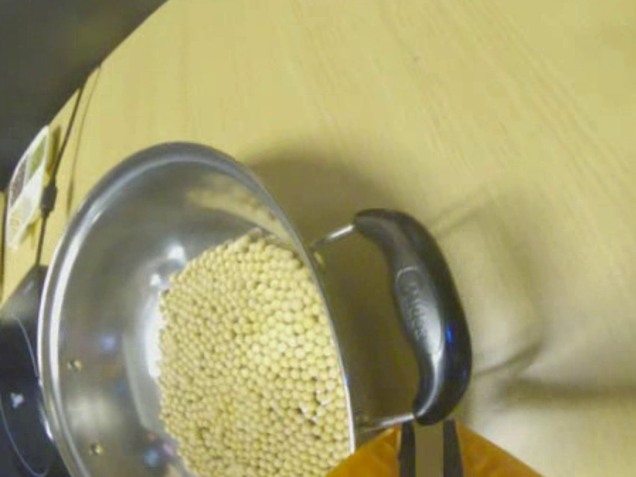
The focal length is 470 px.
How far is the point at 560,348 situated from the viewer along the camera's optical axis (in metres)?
0.172

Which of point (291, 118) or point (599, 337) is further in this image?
point (291, 118)

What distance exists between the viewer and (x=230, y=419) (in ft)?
0.867

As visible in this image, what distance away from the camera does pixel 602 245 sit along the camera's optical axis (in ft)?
0.557

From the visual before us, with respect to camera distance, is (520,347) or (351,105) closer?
(520,347)

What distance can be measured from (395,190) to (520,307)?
96mm

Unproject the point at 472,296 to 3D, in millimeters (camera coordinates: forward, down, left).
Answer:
(201, 31, -72)

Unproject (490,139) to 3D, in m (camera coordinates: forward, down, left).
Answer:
(0.211, -0.058, -0.085)

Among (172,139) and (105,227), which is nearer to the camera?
(105,227)

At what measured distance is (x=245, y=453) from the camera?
0.251 m

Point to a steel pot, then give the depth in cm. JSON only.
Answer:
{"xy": [119, 297], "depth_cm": 31.5}

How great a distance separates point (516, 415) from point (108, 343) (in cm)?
28.4

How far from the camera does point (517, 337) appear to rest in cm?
18.5

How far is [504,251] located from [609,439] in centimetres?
11.2

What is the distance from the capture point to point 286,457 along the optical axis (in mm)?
234

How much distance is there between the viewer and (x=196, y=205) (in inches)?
10.95

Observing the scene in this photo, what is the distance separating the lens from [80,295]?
11.88 inches

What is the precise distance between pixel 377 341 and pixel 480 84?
0.538 ft

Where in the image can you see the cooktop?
(27, 432)
